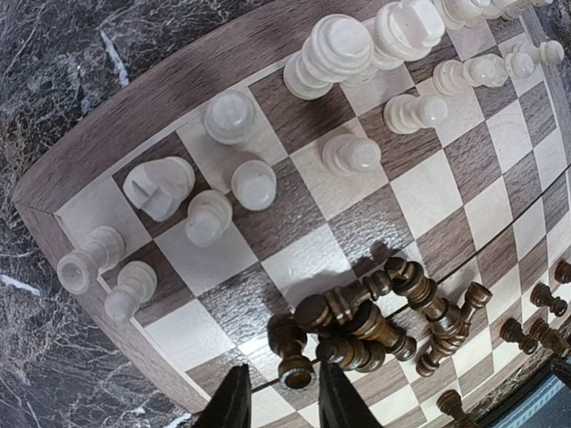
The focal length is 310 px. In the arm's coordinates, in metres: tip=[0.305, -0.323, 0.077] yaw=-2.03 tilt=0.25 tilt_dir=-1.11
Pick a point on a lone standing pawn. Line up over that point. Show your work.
Lone standing pawn: pixel (293, 352)
Going straight down, the gripper lands at: (280, 358)
Gap right in the picture ≈ 0.006 m
Gap up in the picture ≈ -0.004 m
Picture right, in the arm's axes = (cos(yaw), sin(yaw)) = (cos(-2.03), sin(-2.03)) = (-0.443, -0.896)
Picture up, in the arm's axes = (-sin(yaw), cos(yaw)) = (0.896, -0.443)
Move = gap right · picture right + gap up · picture up = 0.006 · (-0.443, -0.896) + (-0.004) · (0.896, -0.443) = (-0.006, -0.004) m
Goal = tip + move = (0.305, -0.323) + (-0.006, -0.004) = (0.299, -0.327) m
Length of the move = √((-0.006)² + (-0.004)²) = 0.007 m
Lined up before the move (within 0.02 m)? 0.007 < 0.02, so yes
